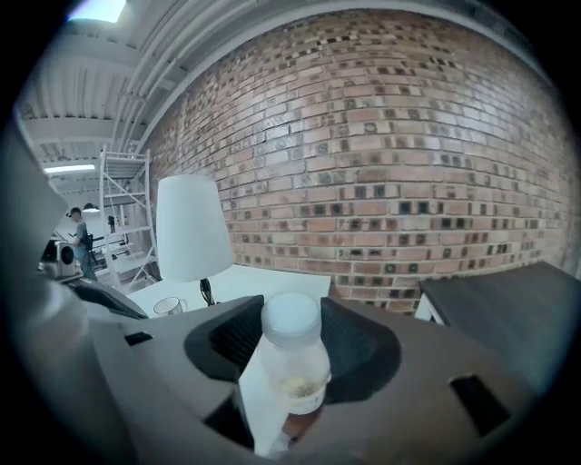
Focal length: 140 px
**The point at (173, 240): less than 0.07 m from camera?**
no

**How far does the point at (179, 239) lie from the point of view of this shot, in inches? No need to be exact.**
7 in

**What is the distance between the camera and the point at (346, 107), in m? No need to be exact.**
0.41 m

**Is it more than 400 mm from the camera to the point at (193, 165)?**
yes

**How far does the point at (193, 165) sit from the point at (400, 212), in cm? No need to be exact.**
122 cm

